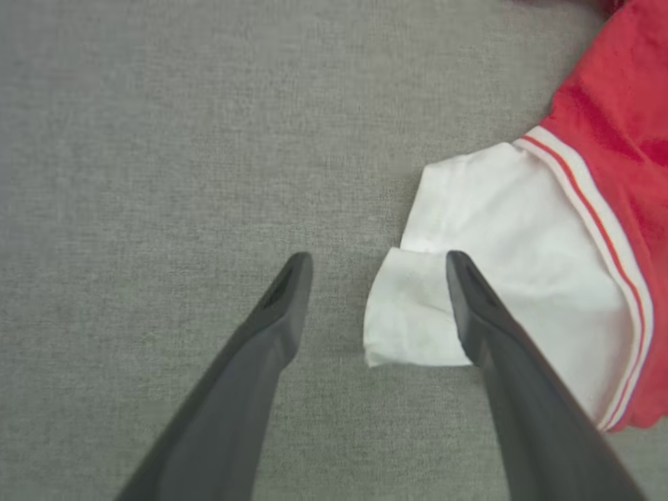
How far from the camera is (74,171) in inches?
6.35

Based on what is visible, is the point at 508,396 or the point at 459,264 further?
the point at 459,264

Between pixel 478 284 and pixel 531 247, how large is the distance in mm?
76

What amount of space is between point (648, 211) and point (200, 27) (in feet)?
0.826

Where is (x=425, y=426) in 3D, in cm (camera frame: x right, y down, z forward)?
(4.3, 8.2, 15.6)

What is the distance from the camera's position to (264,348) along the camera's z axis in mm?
74

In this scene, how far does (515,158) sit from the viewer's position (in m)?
0.151

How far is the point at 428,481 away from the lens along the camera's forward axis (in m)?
0.155

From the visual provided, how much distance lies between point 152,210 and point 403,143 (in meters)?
0.123

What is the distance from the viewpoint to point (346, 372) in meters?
0.156

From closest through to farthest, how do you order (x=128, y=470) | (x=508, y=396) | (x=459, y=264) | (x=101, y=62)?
1. (x=508, y=396)
2. (x=459, y=264)
3. (x=128, y=470)
4. (x=101, y=62)

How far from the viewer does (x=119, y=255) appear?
157 millimetres

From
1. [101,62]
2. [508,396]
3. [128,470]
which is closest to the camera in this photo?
[508,396]

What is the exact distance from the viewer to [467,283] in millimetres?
87

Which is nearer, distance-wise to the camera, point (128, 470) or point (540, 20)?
point (128, 470)

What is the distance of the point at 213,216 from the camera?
160mm

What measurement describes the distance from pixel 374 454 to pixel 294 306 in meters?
0.109

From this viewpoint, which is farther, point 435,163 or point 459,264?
point 435,163

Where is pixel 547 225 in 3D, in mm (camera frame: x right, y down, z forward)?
(95, -11, 142)

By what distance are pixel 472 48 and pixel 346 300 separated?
15.6 centimetres

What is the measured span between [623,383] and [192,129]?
0.232 m

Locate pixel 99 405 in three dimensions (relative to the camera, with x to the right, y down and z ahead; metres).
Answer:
(-0.098, 0.065, 0.150)

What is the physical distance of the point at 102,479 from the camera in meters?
0.148
